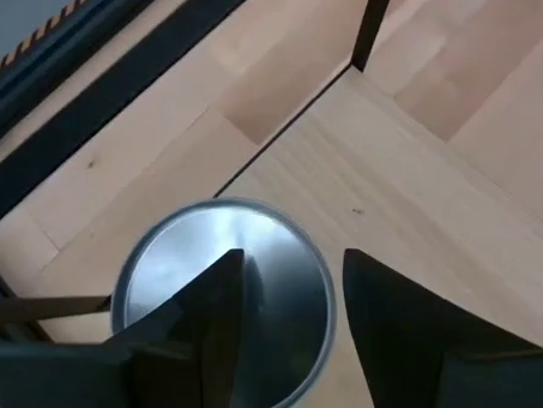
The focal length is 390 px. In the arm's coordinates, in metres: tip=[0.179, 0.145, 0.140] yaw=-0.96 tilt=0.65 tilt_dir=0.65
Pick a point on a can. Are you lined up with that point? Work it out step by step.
Can: at (174, 270)
Going straight down, the gripper lands at: (290, 267)
Error right in the picture ≈ -0.036 m
Error up in the picture ≈ -0.001 m
Picture right, in the arm's axes = (cos(yaw), sin(yaw)) = (cos(-0.96), sin(-0.96)) = (0.574, -0.819)
Picture up, in the arm's axes = (-sin(yaw), cos(yaw)) = (0.819, 0.574)
Move = error right * picture right + error up * picture up = -0.036 * (0.574, -0.819) + (-0.001) * (0.819, 0.574) = (-0.021, 0.029) m
New position = tip + move = (0.179, 0.145) + (-0.021, 0.029) = (0.158, 0.174) m
Length of the move = sqrt((-0.021)^2 + 0.029^2) = 0.036 m
Lined up (within 0.02 m)? 0.036 >= 0.02, so no
